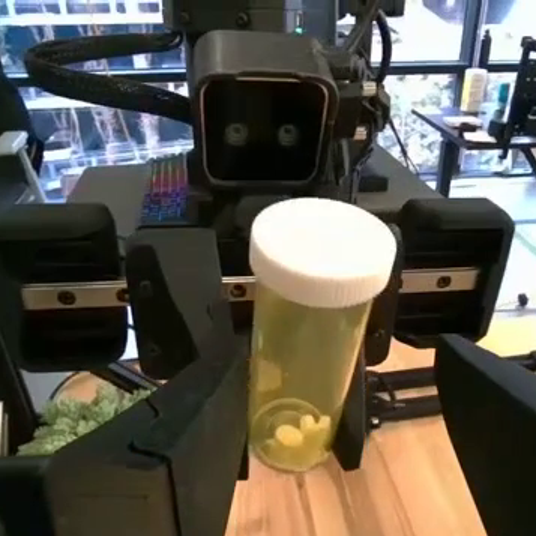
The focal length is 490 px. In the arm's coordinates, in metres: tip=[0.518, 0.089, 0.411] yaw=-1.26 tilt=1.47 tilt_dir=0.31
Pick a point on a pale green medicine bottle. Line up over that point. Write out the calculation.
Pale green medicine bottle: at (322, 242)
Where the gripper would land: (351, 353)
Gap right in the picture ≈ -0.007 m
Gap up in the picture ≈ -0.004 m
Picture right, in the arm's axes = (cos(yaw), sin(yaw)) = (cos(-1.26), sin(-1.26)) = (0.306, -0.952)
Picture up, in the arm's axes = (-sin(yaw), cos(yaw)) = (0.952, 0.306)
Move = gap right · picture right + gap up · picture up = -0.007 · (0.306, -0.952) + (-0.004) · (0.952, 0.306) = (-0.006, 0.005) m
New position = tip + move = (0.518, 0.089) + (-0.006, 0.005) = (0.512, 0.094) m
Length of the move = √((-0.006)² + 0.005²) = 0.008 m
Lined up already (within 0.02 m)? 0.008 < 0.02, so yes
